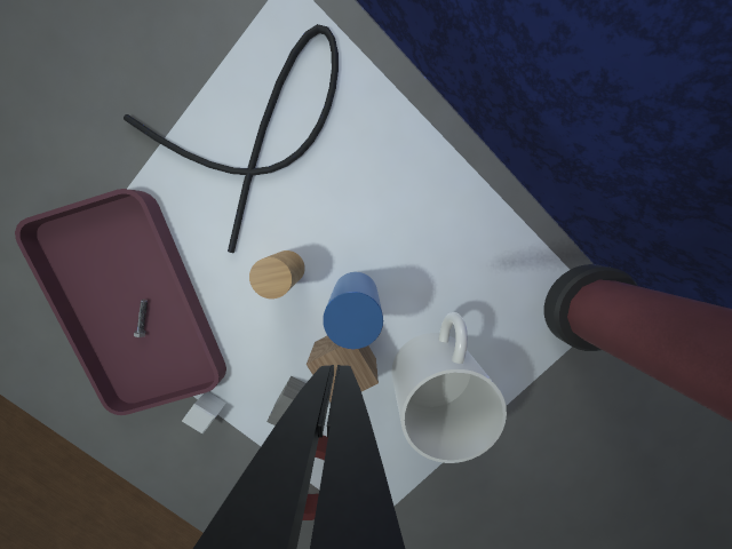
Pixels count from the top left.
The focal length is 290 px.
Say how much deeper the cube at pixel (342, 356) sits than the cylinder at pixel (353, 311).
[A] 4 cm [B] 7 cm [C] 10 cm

[A] 4 cm

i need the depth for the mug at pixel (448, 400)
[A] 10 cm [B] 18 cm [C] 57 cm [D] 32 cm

[D] 32 cm

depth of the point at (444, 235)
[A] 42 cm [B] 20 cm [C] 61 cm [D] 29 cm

[D] 29 cm

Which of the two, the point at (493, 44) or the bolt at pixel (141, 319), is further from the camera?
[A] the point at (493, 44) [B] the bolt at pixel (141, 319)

[A] the point at (493, 44)

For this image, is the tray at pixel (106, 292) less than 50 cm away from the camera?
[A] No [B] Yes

[B] Yes

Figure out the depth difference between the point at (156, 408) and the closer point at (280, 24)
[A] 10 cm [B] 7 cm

[B] 7 cm

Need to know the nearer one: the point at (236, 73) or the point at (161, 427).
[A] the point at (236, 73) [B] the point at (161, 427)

[A] the point at (236, 73)

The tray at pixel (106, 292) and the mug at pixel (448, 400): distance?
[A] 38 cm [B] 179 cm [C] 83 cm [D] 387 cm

[A] 38 cm

